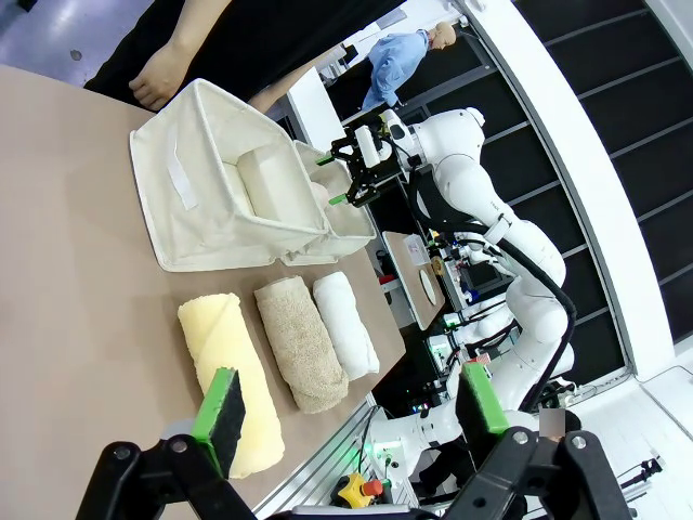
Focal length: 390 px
Input: Distance of the yellow towel at pixel <256, 416> from the lens, in cm? Reply in plain English.
Output: The estimated depth of the yellow towel at pixel <256, 416> from the camera is 40.2 cm.
Input: How far is the yellow towel at pixel <256, 416> from pixel <166, 195>, in cm? Reply in plain English.
Output: The actual distance between the yellow towel at pixel <256, 416> and pixel <166, 195> is close to 28.7 cm.
Input: Who's farther from the camera here, pixel <432, 59> or pixel <166, 195>? Reply in plain English.
Output: Of pixel <432, 59> and pixel <166, 195>, the one farther from the camera is pixel <432, 59>.
Input: camera to pixel <185, 104> distance pls
[cm] Reply in plain English.
Output: Looking through the camera, pixel <185, 104> is about 44.8 cm away.
Input: Taking 10 cm as the threshold, is pixel <64, 300> beyond it from the camera? True or false?
Output: True.
Input: closer to camera: pixel <575, 277> or pixel <300, 400>? Reply in plain English.
Output: Checking pixel <575, 277> against pixel <300, 400>, the one with less depth is pixel <300, 400>.
Input: How far is pixel <432, 59> away from pixel <300, 400>, in cm? Reply in plain English.
Output: From pixel <432, 59> to pixel <300, 400> it is 443.6 cm.
Input: What's the z-distance of pixel <567, 250> from the camera, in cm? Reply in plain English.
Output: The camera depth at pixel <567, 250> is 375.7 cm.
